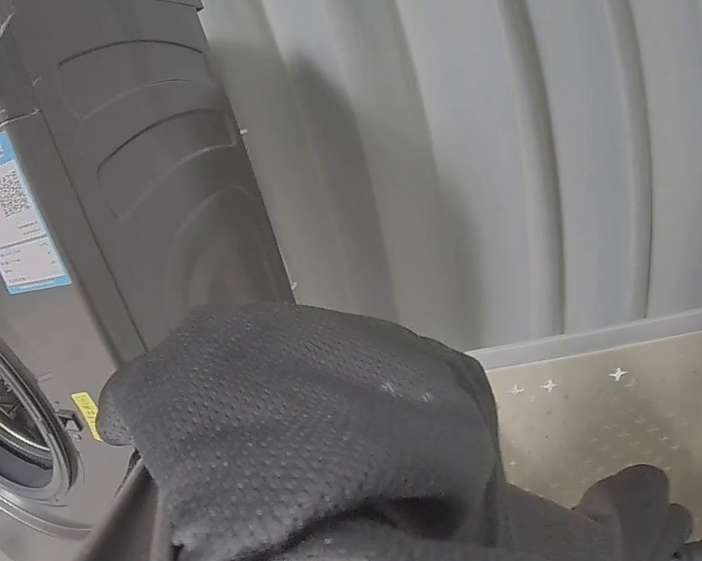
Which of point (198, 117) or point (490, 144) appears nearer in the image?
point (198, 117)

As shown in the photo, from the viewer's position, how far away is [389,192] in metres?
0.760

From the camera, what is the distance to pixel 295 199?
802mm

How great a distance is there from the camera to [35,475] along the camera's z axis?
46.7cm

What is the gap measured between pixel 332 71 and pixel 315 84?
48 millimetres

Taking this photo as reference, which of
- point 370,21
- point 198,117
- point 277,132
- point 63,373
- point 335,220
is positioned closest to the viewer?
point 63,373

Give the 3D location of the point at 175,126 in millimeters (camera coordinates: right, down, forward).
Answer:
(-172, -158, 400)

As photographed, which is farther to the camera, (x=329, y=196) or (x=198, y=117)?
(x=329, y=196)

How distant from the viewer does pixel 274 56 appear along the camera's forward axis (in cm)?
71.4

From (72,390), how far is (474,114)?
71.1 centimetres

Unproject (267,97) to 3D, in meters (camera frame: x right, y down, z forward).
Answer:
(-0.134, -0.323, 0.720)

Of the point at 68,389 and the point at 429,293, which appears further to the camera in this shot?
the point at 429,293

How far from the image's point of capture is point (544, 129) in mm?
722

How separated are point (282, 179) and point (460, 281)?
0.418m

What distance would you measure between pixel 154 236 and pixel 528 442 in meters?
0.514

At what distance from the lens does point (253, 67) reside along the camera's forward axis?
0.691 metres

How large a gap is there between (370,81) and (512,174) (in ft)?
0.930

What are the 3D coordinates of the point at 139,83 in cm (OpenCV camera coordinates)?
(-18.7, -18.6, 34.4)

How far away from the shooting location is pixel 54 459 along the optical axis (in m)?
0.368

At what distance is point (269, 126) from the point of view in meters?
0.735

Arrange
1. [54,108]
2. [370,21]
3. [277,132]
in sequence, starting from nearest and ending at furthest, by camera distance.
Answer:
1. [54,108]
2. [370,21]
3. [277,132]

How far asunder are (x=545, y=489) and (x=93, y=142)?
68.8cm

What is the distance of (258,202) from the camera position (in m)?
0.604
